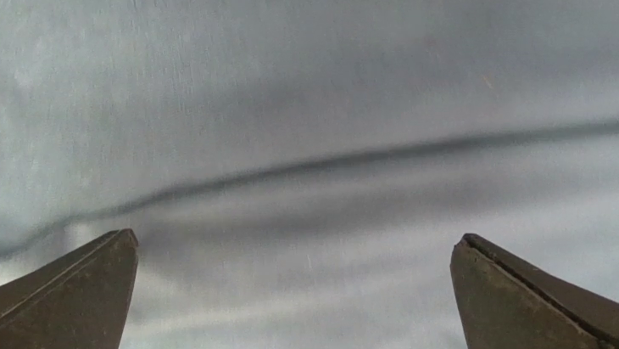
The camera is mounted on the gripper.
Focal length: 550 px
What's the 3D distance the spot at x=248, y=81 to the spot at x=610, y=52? 10.8 cm
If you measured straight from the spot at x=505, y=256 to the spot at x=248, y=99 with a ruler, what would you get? 7.7 cm
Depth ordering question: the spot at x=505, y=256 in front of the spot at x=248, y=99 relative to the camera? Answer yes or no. yes
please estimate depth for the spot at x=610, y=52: 16.4 cm
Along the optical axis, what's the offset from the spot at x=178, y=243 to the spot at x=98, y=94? -2.9 cm
